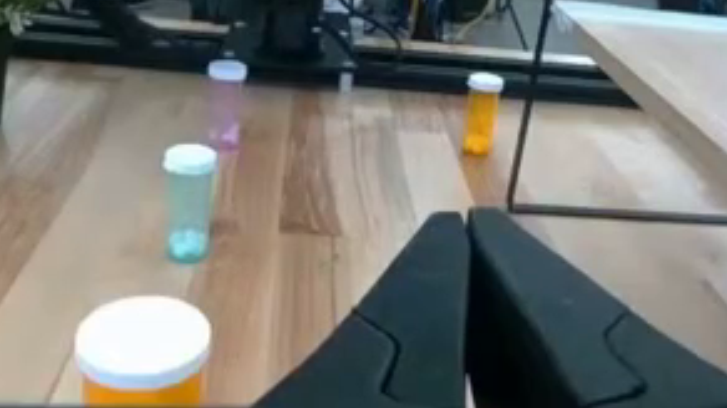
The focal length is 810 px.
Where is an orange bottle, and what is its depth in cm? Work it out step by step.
Position in the image: (148, 349)
Opposite edges: (73, 352), (210, 352)
Apparent span = 210 - 73 = 137 px
True span ≈ 4.5 cm
Distance from the camera = focal length × true span / apparent span = 810 × 4.5 / 137 = 26.6 cm
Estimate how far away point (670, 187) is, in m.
0.620
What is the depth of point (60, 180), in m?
0.518
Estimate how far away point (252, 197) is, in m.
0.527
